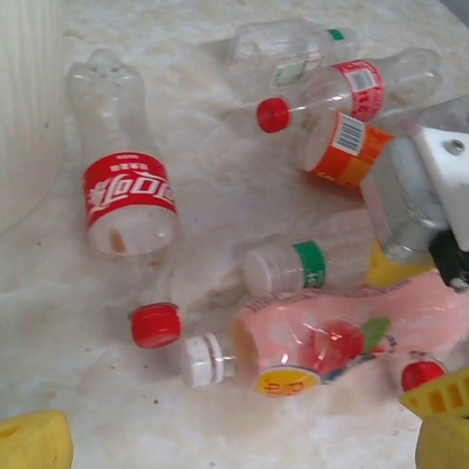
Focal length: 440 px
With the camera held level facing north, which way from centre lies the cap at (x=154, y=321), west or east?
west
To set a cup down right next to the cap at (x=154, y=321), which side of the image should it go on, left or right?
left
